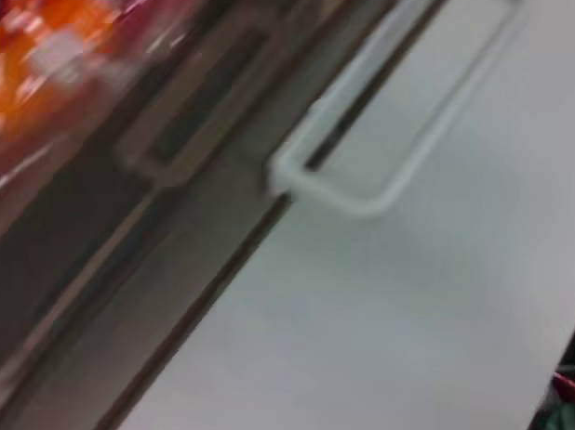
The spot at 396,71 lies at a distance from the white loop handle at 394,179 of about 9 centimetres.
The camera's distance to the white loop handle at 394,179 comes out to 42 centimetres.
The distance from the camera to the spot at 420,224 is 41 centimetres.
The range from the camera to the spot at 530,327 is 40 centimetres.
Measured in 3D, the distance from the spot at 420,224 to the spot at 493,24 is 18 centimetres.
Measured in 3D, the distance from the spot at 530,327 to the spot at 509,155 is 13 centimetres.
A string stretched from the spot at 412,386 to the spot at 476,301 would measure 8 centimetres.
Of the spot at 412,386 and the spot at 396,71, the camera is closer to the spot at 412,386.
